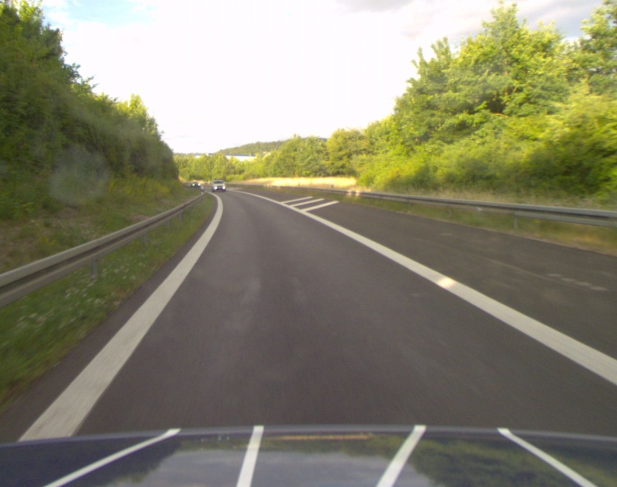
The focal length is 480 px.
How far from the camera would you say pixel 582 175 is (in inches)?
671

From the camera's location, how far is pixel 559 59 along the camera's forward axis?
2909 cm

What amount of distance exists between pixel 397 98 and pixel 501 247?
34375 millimetres

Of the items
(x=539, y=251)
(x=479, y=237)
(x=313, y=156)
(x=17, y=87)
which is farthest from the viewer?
(x=313, y=156)

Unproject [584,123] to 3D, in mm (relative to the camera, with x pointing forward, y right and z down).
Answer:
(18102, 9865, -4447)

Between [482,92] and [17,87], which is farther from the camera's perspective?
[482,92]

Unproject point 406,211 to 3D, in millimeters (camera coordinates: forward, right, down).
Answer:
(20849, 4008, -1451)

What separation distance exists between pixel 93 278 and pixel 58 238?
4.90 meters

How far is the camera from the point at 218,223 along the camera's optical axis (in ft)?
61.5

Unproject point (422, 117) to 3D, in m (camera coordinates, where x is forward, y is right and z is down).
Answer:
(33.89, 7.83, -9.04)

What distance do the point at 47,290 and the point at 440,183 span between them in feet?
72.5

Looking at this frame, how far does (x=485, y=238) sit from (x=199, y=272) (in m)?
7.30

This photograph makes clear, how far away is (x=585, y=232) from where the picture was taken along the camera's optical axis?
38.3 feet

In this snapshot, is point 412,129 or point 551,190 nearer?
point 551,190

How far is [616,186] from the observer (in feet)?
49.2

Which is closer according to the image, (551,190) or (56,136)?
(56,136)

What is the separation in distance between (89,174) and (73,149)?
2.79 m

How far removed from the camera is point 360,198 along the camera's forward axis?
2739 cm

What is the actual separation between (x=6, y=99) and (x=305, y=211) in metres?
14.2

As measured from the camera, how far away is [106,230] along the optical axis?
46.7ft

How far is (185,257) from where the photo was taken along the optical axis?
10855 millimetres

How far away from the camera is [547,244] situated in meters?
11.4

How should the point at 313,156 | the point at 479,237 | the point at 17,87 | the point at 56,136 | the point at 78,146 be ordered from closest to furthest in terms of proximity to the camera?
the point at 479,237 < the point at 17,87 < the point at 56,136 < the point at 78,146 < the point at 313,156
